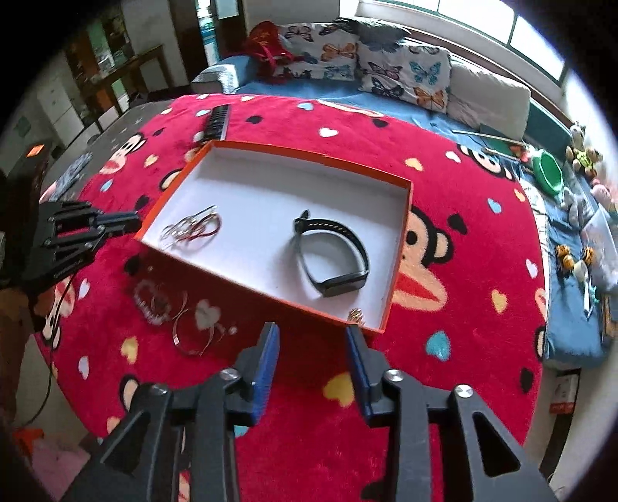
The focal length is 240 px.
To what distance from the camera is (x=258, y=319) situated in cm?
22.4

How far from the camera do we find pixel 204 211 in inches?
11.06

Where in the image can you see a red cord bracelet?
(193, 230)

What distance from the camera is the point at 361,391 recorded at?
7.5 cm

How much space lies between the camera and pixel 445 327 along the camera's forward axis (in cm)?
21.6

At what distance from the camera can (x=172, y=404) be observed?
63 mm

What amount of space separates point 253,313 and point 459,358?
0.22 m

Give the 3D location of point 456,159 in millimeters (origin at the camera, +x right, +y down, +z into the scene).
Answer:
(264, -194, 336)

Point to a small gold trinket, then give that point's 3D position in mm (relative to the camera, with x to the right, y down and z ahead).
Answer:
(356, 316), at (44, 47, 221)

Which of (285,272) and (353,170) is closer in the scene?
(285,272)

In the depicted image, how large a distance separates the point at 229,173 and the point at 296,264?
0.584 feet

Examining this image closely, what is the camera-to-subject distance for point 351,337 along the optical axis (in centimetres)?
10.6

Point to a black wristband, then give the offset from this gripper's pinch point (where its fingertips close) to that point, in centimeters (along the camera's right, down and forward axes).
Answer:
(332, 255), offset (2.3, -4.9, 12.1)

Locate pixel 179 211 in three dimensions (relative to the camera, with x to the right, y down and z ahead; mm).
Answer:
(-179, -76, 284)

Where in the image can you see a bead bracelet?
[157,316]

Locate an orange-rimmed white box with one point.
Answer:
(270, 288)

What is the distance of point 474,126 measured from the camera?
3.292 feet

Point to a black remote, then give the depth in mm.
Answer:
(217, 122), 359 mm

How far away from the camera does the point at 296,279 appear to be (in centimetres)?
24.0

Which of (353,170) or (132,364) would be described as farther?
(353,170)

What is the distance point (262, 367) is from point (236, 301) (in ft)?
0.52

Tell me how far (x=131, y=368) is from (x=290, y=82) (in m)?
1.62
